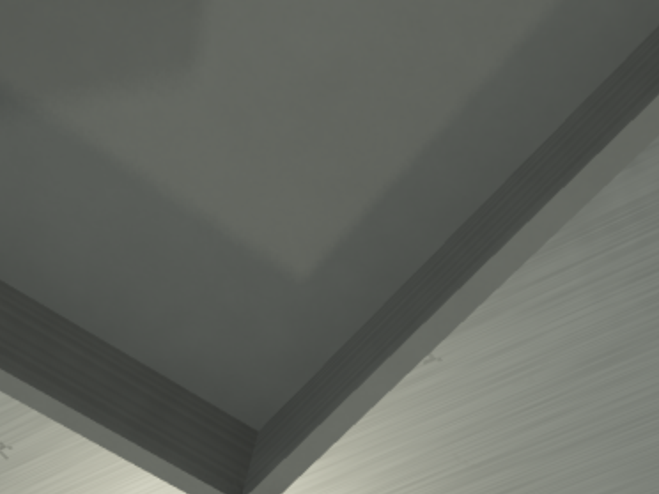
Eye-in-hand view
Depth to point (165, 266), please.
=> Looks like 135mm.
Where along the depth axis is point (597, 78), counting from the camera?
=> Its depth is about 113mm.
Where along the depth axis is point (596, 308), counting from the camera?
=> That's 134mm.
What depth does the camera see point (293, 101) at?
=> About 120mm from the camera.
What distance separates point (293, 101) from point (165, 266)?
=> Somewhere around 30mm.
